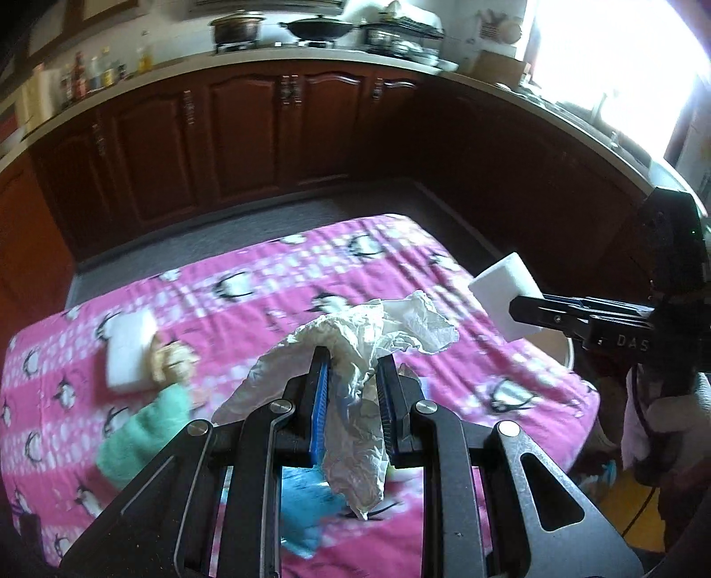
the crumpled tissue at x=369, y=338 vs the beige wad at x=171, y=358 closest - The crumpled tissue
